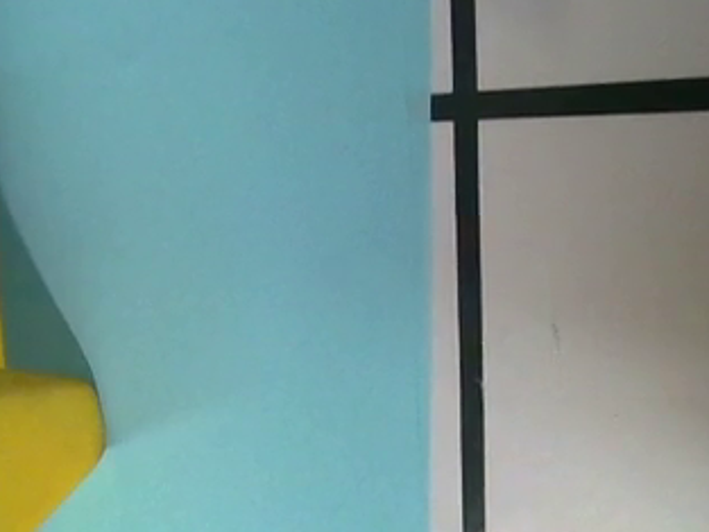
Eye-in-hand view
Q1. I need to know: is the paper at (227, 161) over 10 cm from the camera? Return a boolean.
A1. true

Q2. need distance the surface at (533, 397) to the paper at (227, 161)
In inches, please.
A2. 2.5

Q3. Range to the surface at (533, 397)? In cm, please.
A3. 12.3

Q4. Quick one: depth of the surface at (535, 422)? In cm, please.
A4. 12.3

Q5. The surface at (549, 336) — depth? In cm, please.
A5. 12.0

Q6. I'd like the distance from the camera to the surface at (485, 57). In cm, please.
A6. 12.0

